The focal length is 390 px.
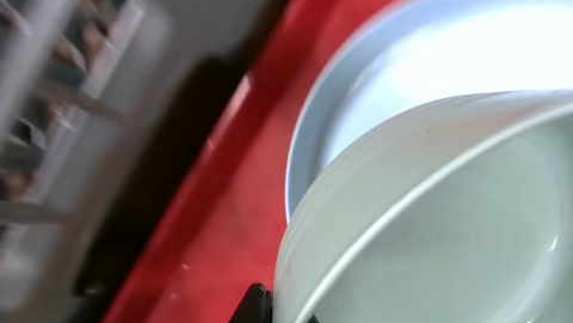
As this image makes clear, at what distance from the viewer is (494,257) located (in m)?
0.121

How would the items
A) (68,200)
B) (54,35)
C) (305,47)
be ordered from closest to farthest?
(54,35) < (68,200) < (305,47)

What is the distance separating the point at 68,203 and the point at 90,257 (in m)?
0.042

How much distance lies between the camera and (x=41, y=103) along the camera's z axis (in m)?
0.133

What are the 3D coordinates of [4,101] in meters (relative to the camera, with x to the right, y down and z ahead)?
(-0.092, -0.020, 0.122)

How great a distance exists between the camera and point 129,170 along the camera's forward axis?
187mm

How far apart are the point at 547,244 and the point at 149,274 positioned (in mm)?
180

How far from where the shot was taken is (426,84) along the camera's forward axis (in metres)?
0.180

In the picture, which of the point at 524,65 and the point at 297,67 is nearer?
the point at 524,65

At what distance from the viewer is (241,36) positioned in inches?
8.14

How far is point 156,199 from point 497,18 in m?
0.184

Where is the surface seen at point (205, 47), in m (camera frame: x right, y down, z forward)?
(-0.040, -0.056, 0.189)

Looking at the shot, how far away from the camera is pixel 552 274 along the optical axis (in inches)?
4.76

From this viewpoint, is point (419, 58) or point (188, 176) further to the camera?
point (188, 176)

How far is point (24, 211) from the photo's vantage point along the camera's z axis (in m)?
0.151

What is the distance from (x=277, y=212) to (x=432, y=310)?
9.2 cm

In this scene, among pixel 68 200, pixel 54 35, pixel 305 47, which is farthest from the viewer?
pixel 305 47

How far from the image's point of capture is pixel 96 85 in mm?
150

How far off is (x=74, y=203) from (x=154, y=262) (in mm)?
56

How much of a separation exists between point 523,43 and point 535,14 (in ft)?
0.039

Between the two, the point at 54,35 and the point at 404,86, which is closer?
the point at 54,35

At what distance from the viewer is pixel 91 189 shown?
6.85 inches

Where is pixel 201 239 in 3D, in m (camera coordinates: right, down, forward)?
(-0.046, 0.042, 0.207)
